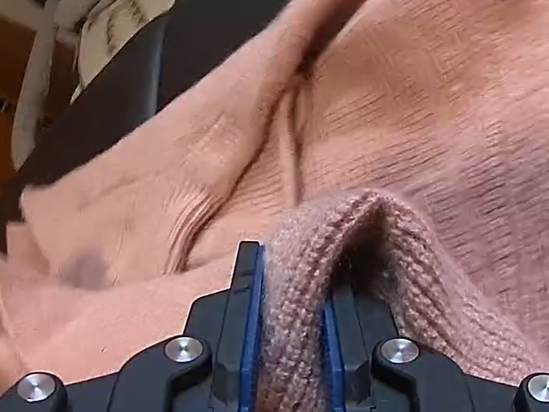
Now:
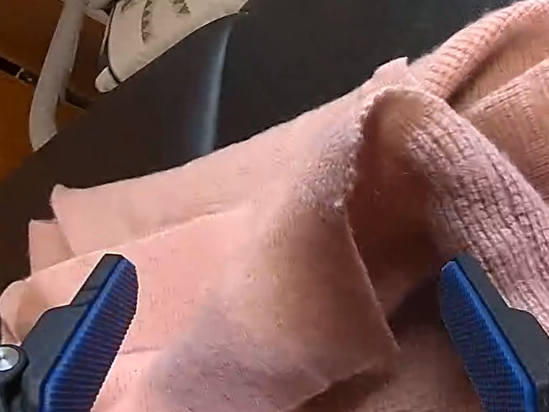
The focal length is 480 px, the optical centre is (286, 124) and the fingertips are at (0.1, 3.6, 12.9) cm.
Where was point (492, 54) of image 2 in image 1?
out of view
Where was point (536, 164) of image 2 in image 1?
[401, 77]
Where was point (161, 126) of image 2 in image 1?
[111, 122]
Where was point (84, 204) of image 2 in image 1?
[47, 198]
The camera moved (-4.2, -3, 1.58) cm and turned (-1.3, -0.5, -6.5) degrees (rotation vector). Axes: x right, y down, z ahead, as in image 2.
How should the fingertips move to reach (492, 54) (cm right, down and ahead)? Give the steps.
Match in image 1: out of view, so can't triangulate
Depth by eye ≈ 16.1 cm
Right of the camera ≈ 7.5 cm
Down from the camera ≈ -2.6 cm
From the fingertips = (right, down, depth) − fingertips = (7.5, -2.6, 16.1) − (0.1, 3.6, 12.9) = (7.4, -6.2, 3.2) cm
Between the fingers? no
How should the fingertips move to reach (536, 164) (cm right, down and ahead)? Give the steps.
Match in image 1: (401, 77)
Lens distortion: too large to triangulate
Depth by eye ≈ 14.4 cm
Right of the camera ≈ 8.4 cm
Down from the camera ≈ 1.3 cm
From the fingertips = (right, down, depth) − fingertips = (8.4, 1.3, 14.4) − (0.1, 3.6, 12.9) = (8.3, -2.3, 1.5) cm
Between the fingers? no
